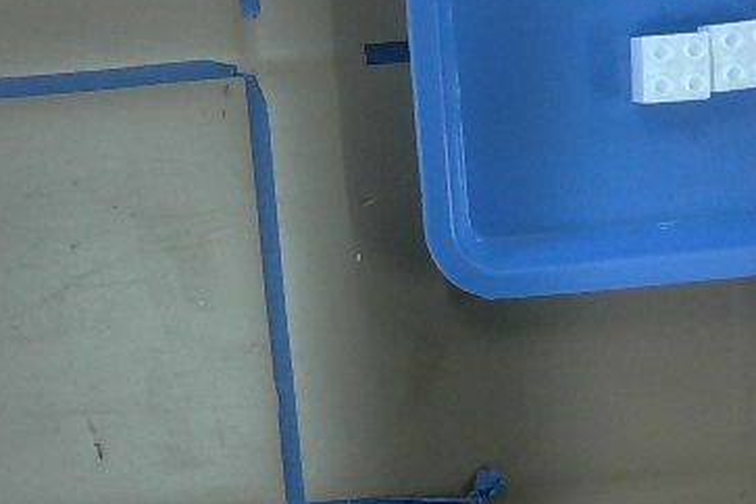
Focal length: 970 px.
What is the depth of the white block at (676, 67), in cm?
45.4
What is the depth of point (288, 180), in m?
0.494
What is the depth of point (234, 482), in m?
0.521
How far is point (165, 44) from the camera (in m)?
0.483
